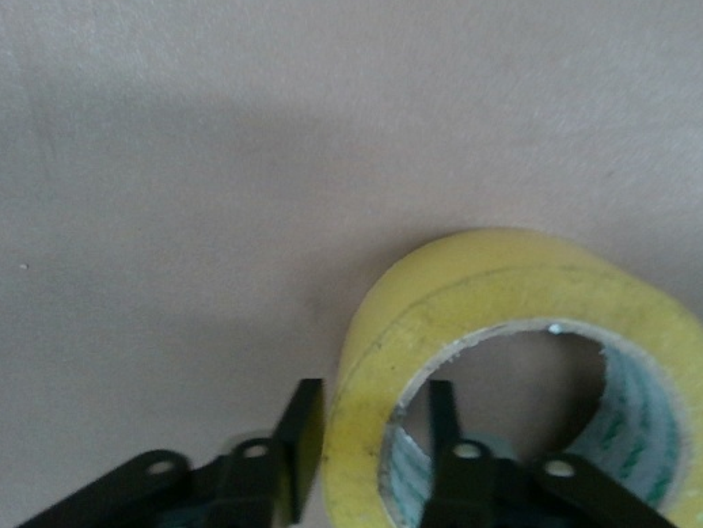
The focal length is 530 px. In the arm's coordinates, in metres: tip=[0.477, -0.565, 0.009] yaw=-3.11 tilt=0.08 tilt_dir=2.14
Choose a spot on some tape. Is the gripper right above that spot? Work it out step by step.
Tape: pixel (667, 430)
Where the gripper would land: (374, 431)
Error right in the image ≈ 0.083 m
Error up in the image ≈ 0.007 m
Image right, in the arm's axes = (cos(yaw), sin(yaw)) = (cos(-3.11), sin(-3.11)) = (-1.000, -0.032)
Image up, in the arm's axes = (-sin(yaw), cos(yaw)) = (0.032, -1.000)
Move = error right * image right + error up * image up = 0.083 * (-1.000, -0.032) + 0.007 * (0.032, -1.000) = (-0.083, -0.010) m
New position = tip + move = (0.477, -0.565) + (-0.083, -0.010) = (0.394, -0.575) m
Distance to move = sqrt((-0.083)^2 + (-0.010)^2) = 0.084 m
Lined up (within 0.02 m)? 0.084 >= 0.02, so no
